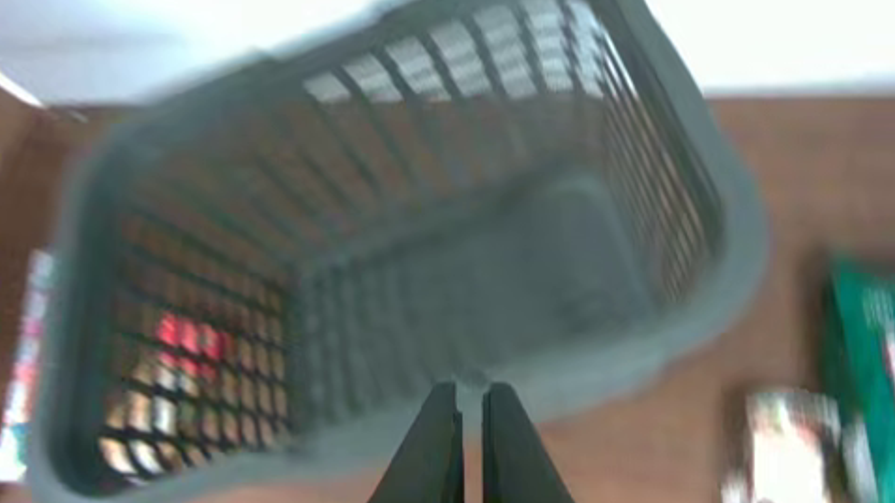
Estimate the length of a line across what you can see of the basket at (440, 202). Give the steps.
Physical size ≈ 42.9 cm
Opposite edges: (42, 378), (710, 118)
Size in pixels = √((710 − 42)² + (378 − 118)²) = 717 px
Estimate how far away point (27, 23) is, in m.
0.81
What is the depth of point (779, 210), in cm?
58.8
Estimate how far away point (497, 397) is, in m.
0.09
